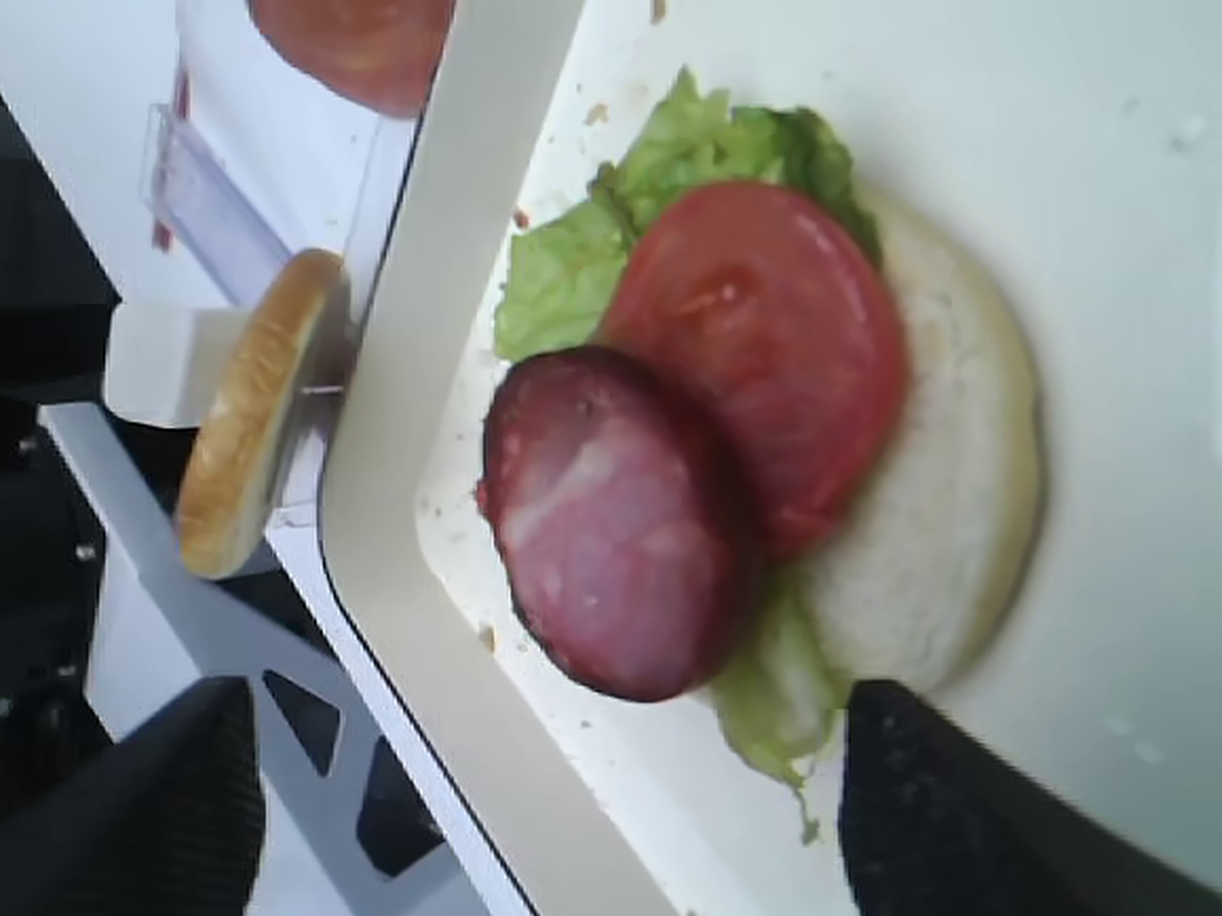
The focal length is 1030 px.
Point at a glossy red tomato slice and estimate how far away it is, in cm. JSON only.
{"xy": [781, 351], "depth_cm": 14.9}
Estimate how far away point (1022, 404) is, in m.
0.143
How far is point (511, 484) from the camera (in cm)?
17.5
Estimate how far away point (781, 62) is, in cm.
17.4
